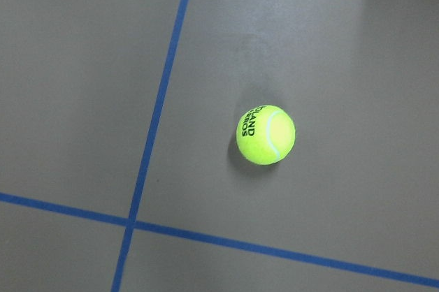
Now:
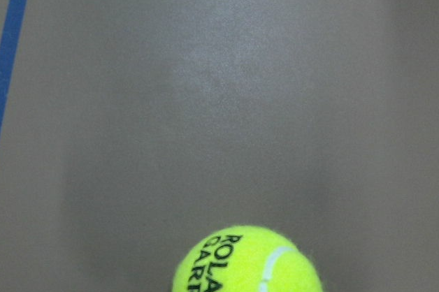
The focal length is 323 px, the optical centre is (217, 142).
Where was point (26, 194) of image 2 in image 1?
[171, 92]
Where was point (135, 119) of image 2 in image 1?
[221, 65]
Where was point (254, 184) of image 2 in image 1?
[271, 102]
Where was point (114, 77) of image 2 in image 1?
[213, 44]
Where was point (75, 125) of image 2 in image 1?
[194, 64]
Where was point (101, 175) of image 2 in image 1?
[204, 88]
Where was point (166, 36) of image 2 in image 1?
[239, 27]
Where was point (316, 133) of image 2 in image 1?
[305, 82]
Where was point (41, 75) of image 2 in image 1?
[181, 39]
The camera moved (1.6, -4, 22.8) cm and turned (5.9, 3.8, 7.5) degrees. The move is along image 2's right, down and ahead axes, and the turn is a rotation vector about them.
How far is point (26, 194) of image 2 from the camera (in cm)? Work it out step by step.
In image 1: (171, 92)
Lens distortion: small
Corrected for the turn = (171, 92) rotated by (-5.9, -3.8, -7.5) degrees = (145, 133)
Shift in x = 145 - 26 = 119 px
Pixels from centre = 145 - 217 = -72 px
Depth = (focal length * move right - pixels from centre * move ahead) / shift = (323 * 1.6 - (-72) * 22.8) / 119 = (516.8 - (-1641.6)) / 119 = 2158.4 / 119 = 18.1 cm
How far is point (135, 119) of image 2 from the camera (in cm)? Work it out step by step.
In image 1: (221, 65)
Lens distortion: small
Corrected for the turn = (221, 65) rotated by (-5.9, -3.8, -7.5) degrees = (192, 101)
Shift in x = 192 - 135 = 57 px
Pixels from centre = 192 - 217 = -25 px
Depth = (focal length * move right - pixels from centre * move ahead) / shift = (323 * 1.6 - (-25) * 22.8) / 57 = (516.8 - (-570)) / 57 = 1086.8 / 57 = 19.1 cm
